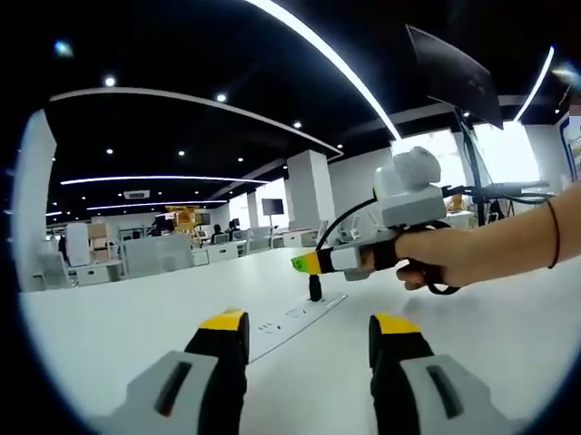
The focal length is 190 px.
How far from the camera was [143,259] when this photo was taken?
0.796 metres

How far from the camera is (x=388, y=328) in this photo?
0.271 feet

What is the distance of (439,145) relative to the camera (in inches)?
134.89

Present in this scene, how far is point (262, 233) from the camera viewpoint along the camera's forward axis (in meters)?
2.515

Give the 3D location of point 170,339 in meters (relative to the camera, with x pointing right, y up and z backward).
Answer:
(-0.151, -0.130, -0.143)

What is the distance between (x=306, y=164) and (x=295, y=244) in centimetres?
206.3

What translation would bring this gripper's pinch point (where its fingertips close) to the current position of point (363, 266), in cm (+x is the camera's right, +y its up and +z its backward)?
(6.0, 0.7, -5.5)

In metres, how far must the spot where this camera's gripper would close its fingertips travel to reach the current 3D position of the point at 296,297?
0.161

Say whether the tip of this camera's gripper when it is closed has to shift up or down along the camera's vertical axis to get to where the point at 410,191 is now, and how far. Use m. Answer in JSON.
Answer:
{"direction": "up", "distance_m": 0.080}

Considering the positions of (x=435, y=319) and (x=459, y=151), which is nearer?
(x=435, y=319)

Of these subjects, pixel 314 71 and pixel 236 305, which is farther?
pixel 314 71

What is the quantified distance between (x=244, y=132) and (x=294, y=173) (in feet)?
5.099

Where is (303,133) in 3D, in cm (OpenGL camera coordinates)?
(-3.2, 177.3, -350.4)

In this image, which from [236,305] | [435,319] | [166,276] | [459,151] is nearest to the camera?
[435,319]

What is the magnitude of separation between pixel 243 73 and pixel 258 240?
226.9 centimetres

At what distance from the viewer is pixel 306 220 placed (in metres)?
4.245

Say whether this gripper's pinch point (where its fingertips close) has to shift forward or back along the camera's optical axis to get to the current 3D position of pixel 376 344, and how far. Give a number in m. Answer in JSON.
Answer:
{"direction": "back", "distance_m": 0.047}

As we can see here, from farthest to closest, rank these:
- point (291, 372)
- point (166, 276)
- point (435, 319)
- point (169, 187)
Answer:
point (169, 187) > point (166, 276) > point (435, 319) > point (291, 372)

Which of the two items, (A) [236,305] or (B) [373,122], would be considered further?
(B) [373,122]

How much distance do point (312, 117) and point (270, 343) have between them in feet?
12.209

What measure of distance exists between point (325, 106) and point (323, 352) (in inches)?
139.06

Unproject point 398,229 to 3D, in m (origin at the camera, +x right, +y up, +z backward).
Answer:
(0.090, -0.007, -0.171)

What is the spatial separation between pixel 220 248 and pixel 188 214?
0.626 metres

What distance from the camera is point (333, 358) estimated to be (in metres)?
0.123

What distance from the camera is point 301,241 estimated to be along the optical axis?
10.407 ft

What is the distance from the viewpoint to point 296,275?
40.1 centimetres

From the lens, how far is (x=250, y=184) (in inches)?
227.56
